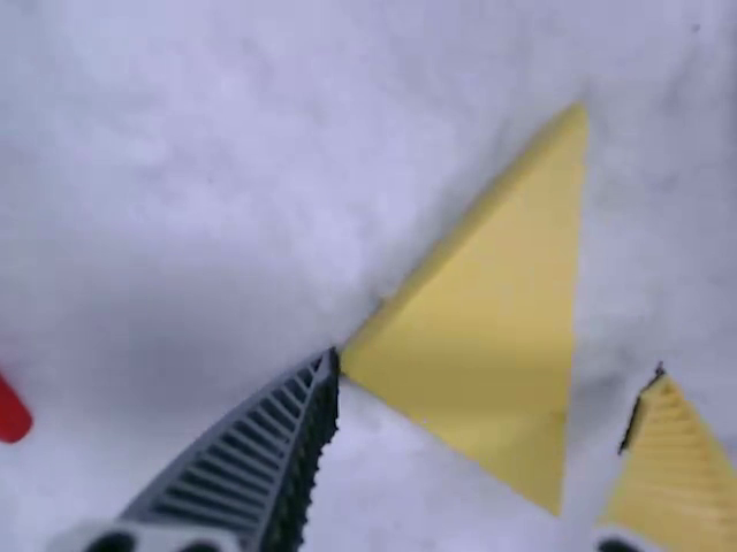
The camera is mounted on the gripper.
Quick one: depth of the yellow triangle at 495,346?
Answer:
Roughly 111 millimeters.
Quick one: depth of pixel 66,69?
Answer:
Roughly 95 millimeters.
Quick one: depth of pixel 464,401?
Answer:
Roughly 116 millimeters.
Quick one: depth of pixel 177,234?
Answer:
Roughly 108 millimeters.
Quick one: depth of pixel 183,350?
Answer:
Roughly 119 millimeters.
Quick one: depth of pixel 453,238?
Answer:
Roughly 106 millimeters.
